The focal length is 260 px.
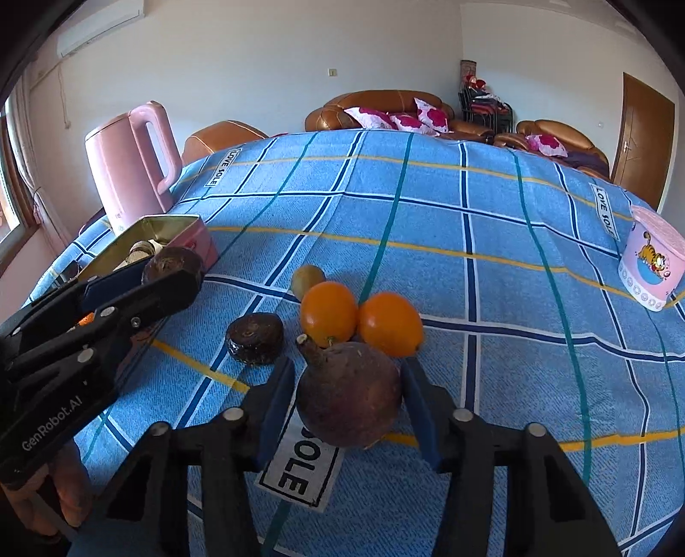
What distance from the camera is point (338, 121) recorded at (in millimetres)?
1965

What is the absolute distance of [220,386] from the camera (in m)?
0.14

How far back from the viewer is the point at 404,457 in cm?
10.8

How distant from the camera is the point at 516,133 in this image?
7.672 ft

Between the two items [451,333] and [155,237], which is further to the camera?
[155,237]

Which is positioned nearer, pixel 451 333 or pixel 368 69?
pixel 451 333

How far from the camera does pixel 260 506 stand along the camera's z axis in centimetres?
9.2

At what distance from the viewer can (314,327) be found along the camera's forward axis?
0.15 metres

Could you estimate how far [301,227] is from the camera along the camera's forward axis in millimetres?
263

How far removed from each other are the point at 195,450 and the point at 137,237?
331mm

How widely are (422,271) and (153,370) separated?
222 mm

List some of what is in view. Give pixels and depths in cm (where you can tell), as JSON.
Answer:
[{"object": "blue checked tablecloth", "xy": [492, 223], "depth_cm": 23.9}, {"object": "pink cartoon cup", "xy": [653, 264]}, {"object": "purple-brown stemmed fruit", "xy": [349, 396], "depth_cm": 9.1}, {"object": "small yellow-brown fruit", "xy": [307, 279], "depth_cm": 17.6}]

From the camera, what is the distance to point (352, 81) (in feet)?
6.96

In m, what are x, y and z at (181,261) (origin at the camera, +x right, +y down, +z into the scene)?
(-0.087, -0.018, 0.118)

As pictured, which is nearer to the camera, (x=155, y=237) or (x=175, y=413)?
(x=175, y=413)

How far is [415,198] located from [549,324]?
193 millimetres

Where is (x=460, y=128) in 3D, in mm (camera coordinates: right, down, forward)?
(1370, -1993, 2466)

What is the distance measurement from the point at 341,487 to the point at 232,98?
2559mm
